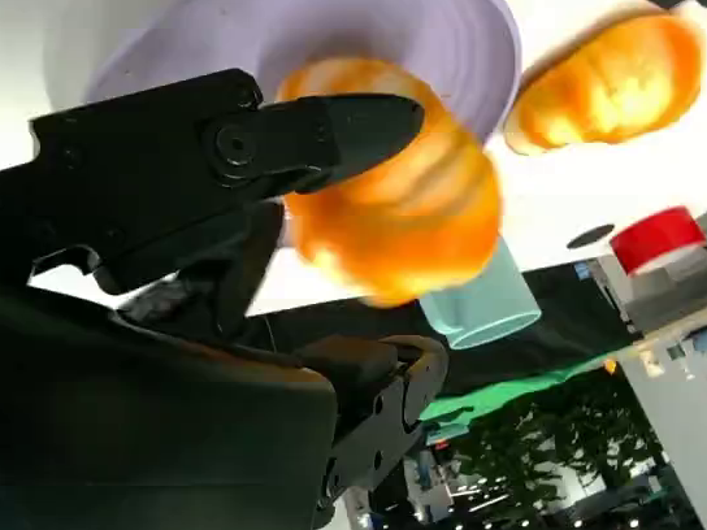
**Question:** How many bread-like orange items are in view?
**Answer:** Two

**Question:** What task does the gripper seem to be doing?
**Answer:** It seems to be picking up a piece of bread from the plate or placing it there.

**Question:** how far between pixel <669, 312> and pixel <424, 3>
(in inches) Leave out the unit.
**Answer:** 77.7

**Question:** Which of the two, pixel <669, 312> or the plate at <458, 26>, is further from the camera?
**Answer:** pixel <669, 312>

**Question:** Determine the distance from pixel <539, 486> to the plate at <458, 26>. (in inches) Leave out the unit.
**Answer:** 179.5

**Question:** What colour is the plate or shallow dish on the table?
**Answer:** Light purple

